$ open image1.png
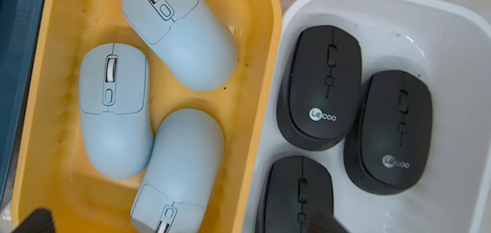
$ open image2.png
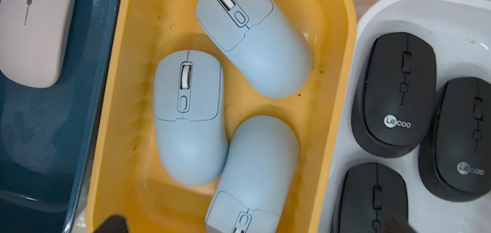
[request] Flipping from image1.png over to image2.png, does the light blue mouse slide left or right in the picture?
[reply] right
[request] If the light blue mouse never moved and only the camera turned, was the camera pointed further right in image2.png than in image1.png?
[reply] no
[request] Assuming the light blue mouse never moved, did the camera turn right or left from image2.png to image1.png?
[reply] right
